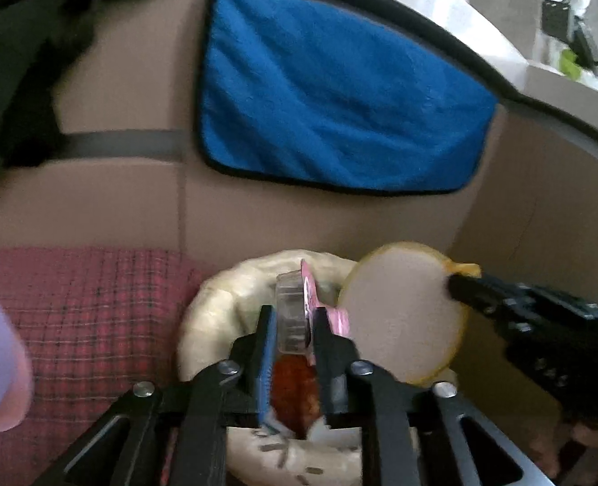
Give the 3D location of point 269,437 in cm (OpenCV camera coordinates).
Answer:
(-1.8, 12.3, 14.3)

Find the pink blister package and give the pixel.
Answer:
[291,311]

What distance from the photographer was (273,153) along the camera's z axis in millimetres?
227

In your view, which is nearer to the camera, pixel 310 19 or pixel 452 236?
pixel 310 19

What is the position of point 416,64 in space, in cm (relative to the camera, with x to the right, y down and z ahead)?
(11.8, -17.7, 21.4)

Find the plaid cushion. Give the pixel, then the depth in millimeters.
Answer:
[102, 298], 193 millimeters

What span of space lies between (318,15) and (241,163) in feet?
0.485

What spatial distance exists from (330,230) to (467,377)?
1.167ft

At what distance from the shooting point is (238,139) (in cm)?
21.2

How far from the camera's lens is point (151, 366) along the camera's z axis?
0.165 meters

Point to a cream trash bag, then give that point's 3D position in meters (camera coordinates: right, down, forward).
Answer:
[210, 307], at (-0.075, 0.054, 0.221)

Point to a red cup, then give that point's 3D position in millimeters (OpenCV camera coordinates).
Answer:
[293,387], at (-4, 133, 230)

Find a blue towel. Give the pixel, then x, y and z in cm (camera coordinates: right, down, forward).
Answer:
(336, 109), at (3.4, -11.8, 22.4)

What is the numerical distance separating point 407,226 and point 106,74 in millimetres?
387

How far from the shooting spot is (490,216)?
354mm

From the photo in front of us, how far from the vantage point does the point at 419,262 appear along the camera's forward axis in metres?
0.180

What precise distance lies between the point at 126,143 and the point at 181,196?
0.245 ft

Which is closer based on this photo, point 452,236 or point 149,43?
point 149,43

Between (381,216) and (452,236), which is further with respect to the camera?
(452,236)

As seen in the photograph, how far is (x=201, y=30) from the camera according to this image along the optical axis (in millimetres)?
157

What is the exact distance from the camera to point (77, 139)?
6.85 inches

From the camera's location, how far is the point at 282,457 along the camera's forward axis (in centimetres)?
13.2
